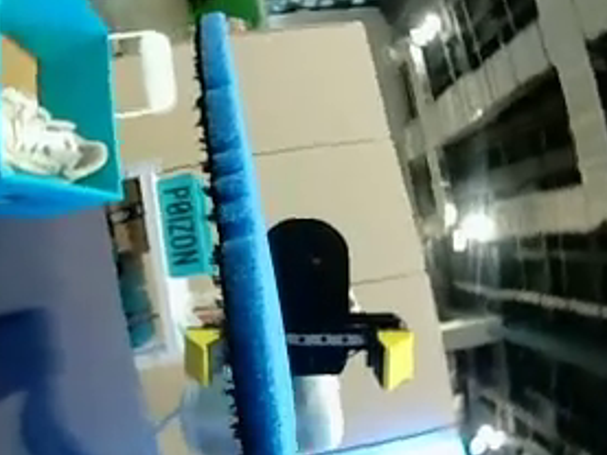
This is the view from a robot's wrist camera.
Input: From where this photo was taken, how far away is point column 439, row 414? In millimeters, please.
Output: 2127 mm
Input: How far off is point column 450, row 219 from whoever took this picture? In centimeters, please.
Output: 749.1 cm
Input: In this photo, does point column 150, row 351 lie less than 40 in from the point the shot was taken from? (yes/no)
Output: no
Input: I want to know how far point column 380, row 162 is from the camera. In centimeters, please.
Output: 253.1 cm
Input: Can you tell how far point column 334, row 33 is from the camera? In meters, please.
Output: 2.631 m
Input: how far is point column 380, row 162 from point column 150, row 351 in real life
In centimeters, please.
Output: 155.3 cm
